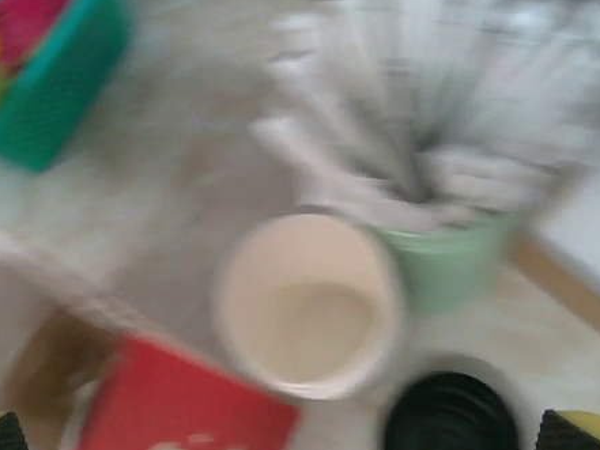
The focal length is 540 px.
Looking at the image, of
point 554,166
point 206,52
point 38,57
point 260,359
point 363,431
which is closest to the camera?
point 554,166

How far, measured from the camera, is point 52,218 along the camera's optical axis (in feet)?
1.68

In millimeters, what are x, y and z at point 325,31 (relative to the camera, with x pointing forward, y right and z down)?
(260, 12, -93)

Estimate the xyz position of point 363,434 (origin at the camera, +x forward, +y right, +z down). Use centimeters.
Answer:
(37.6, 4.5, 14.8)

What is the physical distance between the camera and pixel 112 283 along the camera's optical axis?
0.47 meters

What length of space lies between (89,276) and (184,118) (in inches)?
6.97

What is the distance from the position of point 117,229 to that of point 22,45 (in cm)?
18.9

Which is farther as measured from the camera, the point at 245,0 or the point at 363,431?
the point at 245,0

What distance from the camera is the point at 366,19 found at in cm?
26.1

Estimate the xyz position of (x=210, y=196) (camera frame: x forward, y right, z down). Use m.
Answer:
(0.483, -0.081, -0.026)

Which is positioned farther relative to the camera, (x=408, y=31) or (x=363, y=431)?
(x=363, y=431)

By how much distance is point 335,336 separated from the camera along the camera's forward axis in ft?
1.16

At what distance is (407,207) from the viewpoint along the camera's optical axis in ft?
0.73

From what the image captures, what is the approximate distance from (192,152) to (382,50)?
276 mm

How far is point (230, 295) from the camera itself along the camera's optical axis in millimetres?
270

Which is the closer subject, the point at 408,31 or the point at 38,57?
the point at 408,31

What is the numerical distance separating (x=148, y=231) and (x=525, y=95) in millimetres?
341

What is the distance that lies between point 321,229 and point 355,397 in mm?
165

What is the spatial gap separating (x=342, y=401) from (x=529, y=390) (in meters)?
0.13

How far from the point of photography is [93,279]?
0.48m

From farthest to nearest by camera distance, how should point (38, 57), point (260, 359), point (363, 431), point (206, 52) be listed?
point (206, 52)
point (38, 57)
point (363, 431)
point (260, 359)

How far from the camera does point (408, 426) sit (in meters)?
0.35

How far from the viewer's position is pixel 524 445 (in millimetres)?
330
